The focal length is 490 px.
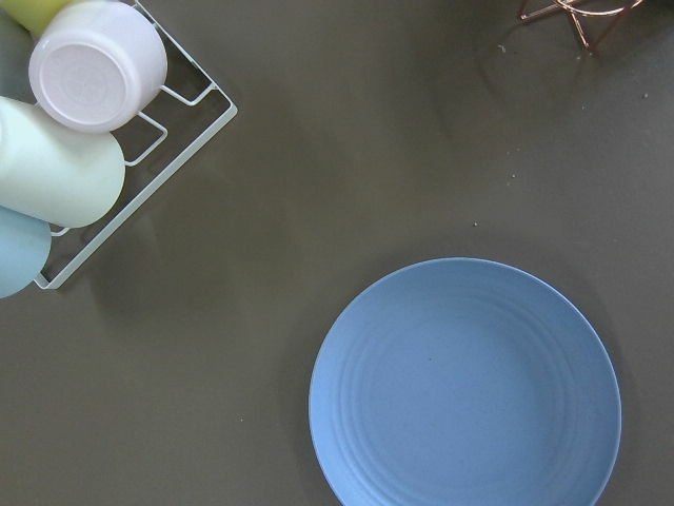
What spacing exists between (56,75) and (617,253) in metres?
0.40

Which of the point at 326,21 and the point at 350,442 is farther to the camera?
the point at 326,21

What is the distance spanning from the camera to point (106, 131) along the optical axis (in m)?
0.29

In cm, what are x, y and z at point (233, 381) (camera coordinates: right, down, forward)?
(-8.7, 10.4, 40.8)

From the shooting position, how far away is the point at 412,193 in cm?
40.2

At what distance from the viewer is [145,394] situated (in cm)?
41.5

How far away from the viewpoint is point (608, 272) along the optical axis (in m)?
0.38

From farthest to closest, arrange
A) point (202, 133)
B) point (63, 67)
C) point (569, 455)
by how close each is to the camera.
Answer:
point (202, 133) > point (569, 455) > point (63, 67)

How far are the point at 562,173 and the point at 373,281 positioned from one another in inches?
6.83

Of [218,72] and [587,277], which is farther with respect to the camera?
[218,72]

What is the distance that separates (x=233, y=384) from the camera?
40.8cm

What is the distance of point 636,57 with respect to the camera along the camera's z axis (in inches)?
15.27

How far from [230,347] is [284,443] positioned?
0.09 m

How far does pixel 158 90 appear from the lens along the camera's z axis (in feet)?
1.11

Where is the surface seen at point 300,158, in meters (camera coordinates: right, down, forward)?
(-0.031, -0.082, 0.413)

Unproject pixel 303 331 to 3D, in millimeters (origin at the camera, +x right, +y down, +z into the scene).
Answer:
(-28, 62, 405)

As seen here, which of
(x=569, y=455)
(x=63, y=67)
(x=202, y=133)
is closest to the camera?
(x=63, y=67)

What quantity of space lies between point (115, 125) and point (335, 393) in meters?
0.25

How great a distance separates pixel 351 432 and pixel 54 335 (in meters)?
0.27

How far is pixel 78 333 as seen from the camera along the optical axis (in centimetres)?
42.5

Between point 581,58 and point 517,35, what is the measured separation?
0.05 meters

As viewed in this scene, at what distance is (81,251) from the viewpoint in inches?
16.50

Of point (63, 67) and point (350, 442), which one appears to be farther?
point (350, 442)
